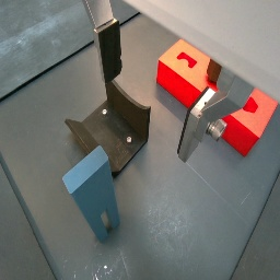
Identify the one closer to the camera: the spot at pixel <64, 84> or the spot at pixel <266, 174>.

spot at pixel <266, 174>

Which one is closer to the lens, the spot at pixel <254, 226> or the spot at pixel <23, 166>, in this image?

spot at pixel <254, 226>

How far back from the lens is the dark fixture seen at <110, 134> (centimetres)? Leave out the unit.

34.2

